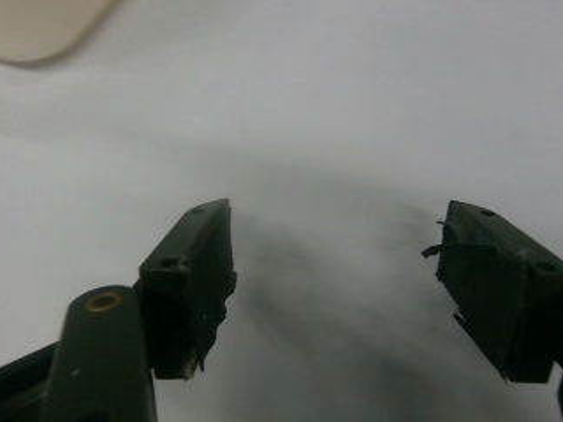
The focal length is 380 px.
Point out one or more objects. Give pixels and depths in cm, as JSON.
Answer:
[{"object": "cream tray", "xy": [14, 27], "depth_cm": 17.9}]

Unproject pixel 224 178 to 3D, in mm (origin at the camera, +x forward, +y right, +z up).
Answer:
(144, -21, 12)

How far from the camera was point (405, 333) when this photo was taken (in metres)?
0.120

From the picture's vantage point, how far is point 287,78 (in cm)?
16.4

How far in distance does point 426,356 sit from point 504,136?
0.092 meters

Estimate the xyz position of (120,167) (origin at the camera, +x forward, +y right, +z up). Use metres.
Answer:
(0.148, -0.061, 0.016)

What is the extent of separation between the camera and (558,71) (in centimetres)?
16.0

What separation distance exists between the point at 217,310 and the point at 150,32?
14.7cm

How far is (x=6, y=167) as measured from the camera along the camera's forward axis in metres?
0.150

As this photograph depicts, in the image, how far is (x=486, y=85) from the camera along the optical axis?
0.158 m

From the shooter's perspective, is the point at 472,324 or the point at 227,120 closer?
the point at 472,324

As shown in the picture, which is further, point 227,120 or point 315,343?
point 227,120

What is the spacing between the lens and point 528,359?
0.230 feet

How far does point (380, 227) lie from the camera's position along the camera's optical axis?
0.134 m

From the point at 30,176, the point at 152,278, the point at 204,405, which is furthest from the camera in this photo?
the point at 30,176

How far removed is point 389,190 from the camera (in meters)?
0.139

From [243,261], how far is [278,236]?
1.5cm
